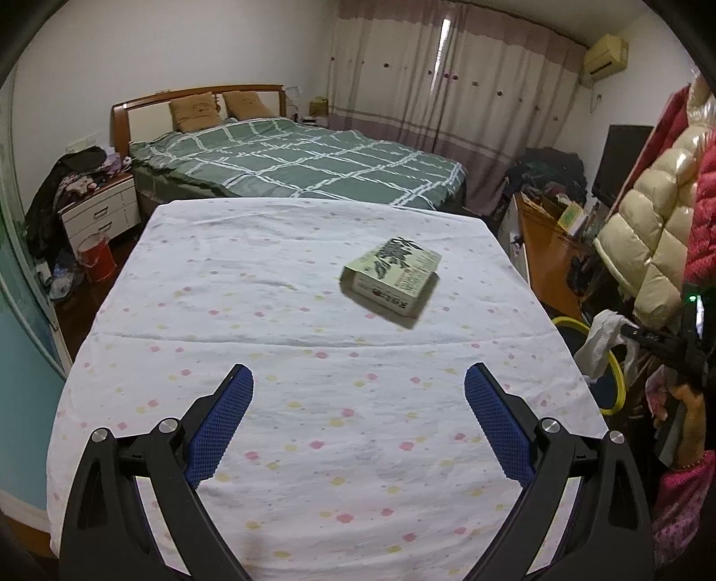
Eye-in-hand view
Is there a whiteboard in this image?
no
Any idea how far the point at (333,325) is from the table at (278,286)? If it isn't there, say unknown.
8 cm
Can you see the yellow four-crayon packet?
no
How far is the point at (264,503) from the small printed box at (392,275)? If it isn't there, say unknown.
26 cm
